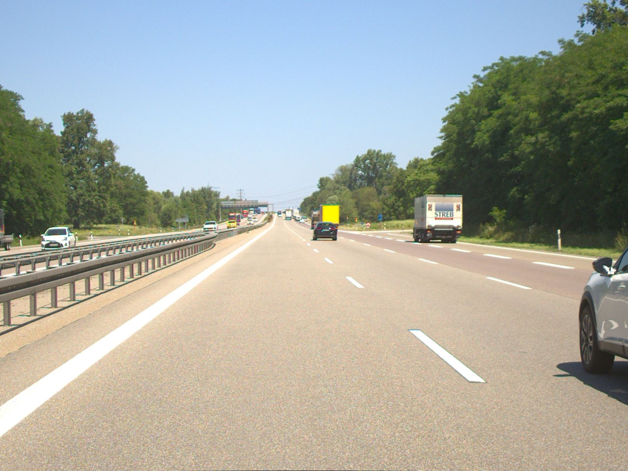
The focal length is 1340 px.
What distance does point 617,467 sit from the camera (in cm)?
843

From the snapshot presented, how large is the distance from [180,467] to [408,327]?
36.4 feet

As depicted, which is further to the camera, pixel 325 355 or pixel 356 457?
pixel 325 355

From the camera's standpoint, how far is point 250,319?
20465 millimetres

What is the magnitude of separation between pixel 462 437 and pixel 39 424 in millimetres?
3105

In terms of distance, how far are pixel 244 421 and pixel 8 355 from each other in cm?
558

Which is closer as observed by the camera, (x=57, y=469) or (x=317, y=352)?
(x=57, y=469)

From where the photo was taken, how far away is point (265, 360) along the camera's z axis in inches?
578

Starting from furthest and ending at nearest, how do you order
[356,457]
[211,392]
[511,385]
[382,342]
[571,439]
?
[382,342], [511,385], [211,392], [571,439], [356,457]

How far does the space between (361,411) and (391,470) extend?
2498 millimetres

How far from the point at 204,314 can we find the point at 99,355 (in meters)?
6.39

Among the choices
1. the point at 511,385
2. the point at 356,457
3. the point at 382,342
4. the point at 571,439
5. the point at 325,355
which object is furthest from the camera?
the point at 382,342

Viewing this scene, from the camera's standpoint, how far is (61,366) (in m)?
13.9

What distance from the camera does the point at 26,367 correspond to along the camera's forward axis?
13.7 metres

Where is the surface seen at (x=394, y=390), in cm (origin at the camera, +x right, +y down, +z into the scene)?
(72, 138, 1207)

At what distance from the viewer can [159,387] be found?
1223 centimetres

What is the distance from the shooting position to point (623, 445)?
9267mm

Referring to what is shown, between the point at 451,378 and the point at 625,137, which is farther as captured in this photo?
the point at 625,137

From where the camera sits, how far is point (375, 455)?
28.8 ft

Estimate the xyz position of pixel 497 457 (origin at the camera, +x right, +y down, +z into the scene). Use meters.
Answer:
(1.19, 1.43, 8.77)

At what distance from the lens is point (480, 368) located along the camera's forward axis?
46.2 ft

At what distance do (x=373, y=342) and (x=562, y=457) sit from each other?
26.3 ft

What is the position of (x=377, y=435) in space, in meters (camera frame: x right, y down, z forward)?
(0.45, 1.42, 9.63)
